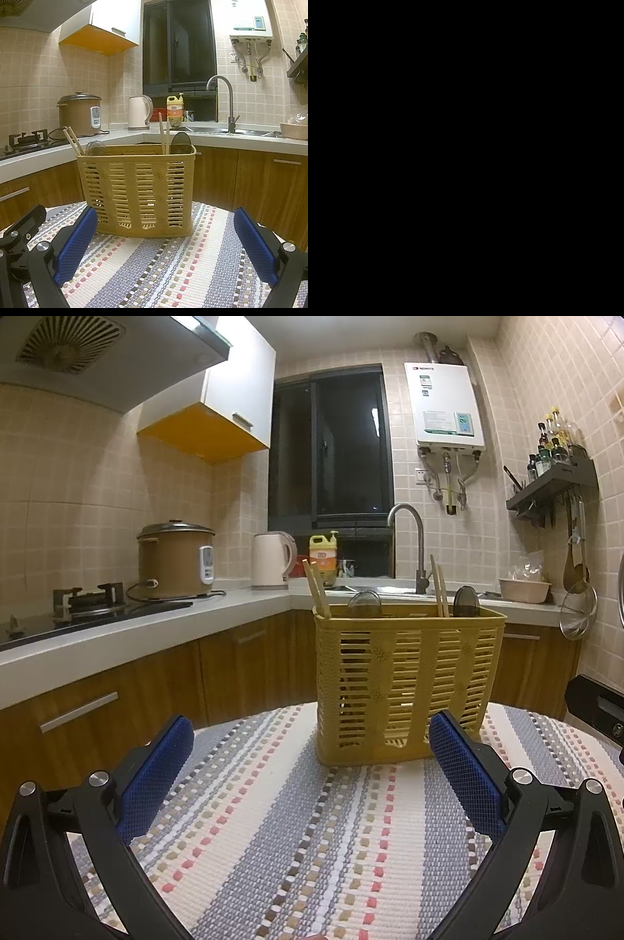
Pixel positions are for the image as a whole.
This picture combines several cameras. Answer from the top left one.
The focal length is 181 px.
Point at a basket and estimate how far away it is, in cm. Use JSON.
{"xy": [136, 188], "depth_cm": 26.9}
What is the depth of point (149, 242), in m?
0.283
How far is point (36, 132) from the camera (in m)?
0.639
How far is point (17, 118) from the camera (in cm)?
78.3
